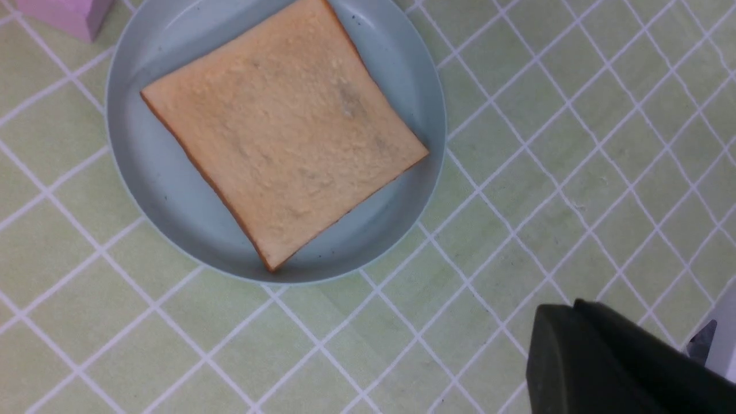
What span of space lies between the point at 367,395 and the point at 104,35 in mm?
251

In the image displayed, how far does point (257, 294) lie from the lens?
0.295 meters

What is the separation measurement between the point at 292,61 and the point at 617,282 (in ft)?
0.904

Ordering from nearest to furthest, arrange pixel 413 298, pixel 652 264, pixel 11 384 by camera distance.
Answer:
pixel 11 384, pixel 413 298, pixel 652 264

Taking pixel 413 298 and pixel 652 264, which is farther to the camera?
pixel 652 264

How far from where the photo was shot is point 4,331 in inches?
10.01

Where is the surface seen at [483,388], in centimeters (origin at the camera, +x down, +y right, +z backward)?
(11.4, 7.3, -33.8)

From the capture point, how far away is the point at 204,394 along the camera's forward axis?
11.10 inches

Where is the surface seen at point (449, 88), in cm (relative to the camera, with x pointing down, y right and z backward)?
(-8.4, 5.3, -34.9)

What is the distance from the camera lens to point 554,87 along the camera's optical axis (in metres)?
0.377

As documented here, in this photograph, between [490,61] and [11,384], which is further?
[490,61]

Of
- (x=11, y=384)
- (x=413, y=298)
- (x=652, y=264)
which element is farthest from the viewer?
(x=652, y=264)

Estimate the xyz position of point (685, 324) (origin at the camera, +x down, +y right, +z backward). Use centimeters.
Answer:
(8.4, 24.0, -39.8)

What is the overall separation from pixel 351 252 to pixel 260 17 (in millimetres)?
149

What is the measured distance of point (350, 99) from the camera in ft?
1.006

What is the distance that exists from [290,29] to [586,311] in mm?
245

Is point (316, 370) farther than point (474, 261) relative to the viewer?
No

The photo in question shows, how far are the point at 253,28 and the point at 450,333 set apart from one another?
22.0 centimetres

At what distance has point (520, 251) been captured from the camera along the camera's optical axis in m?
0.356

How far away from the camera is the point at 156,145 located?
28.4 centimetres

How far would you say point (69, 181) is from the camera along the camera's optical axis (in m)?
0.269

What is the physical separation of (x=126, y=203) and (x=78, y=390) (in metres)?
0.097

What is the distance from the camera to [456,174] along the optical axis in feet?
1.134
